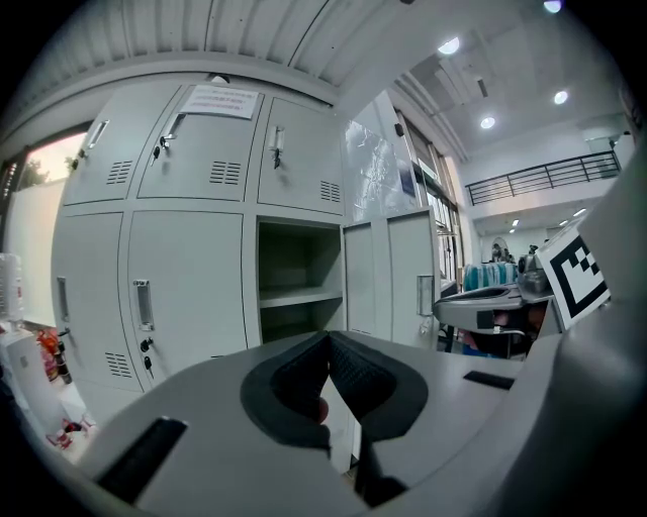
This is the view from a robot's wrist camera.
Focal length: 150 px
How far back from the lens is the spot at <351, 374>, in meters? 0.076 m
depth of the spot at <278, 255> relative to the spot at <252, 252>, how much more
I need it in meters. 0.418 m
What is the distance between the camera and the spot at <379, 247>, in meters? 0.364 m
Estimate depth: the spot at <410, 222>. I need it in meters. 0.320 m
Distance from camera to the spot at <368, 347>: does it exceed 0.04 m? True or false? true
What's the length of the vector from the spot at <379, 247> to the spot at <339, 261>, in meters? 0.198 m
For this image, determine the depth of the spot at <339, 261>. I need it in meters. 0.540 m
